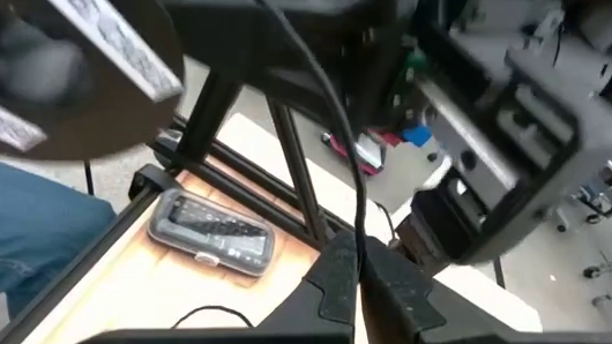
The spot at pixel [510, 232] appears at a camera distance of 0.092 m.
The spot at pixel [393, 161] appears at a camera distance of 2.407 m.
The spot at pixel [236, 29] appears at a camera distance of 0.115 m.
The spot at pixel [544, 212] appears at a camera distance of 0.090 m.
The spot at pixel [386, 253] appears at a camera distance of 0.088 m.
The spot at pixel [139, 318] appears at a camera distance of 0.390 m.
